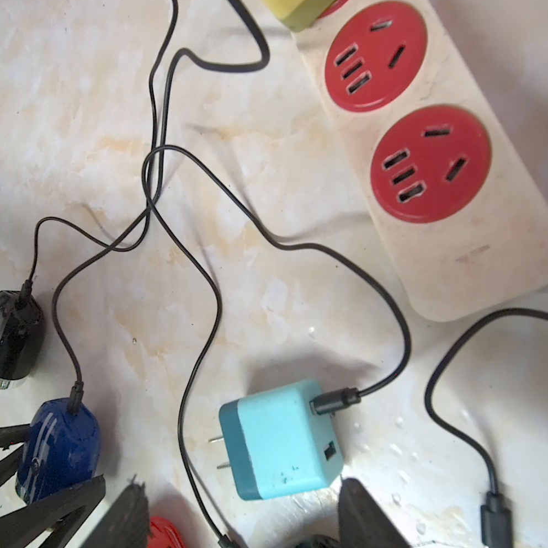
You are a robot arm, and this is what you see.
[request] If a robot asked for the item further left, in the camera's view, chose wrongly, which did it take, the loose plug or the teal adapter?
[reply] the loose plug
[request] Treating the image as a 2D array with row 0 at the bottom, is the teal adapter in a lower-numbered row than the loose plug?
[reply] no
[request] Turn this picture upside down. Is the teal adapter then on the right or left of the strip?
[reply] right
[request] If we cropped this photo down to only its right half, would the loose plug still be in it?
[reply] yes
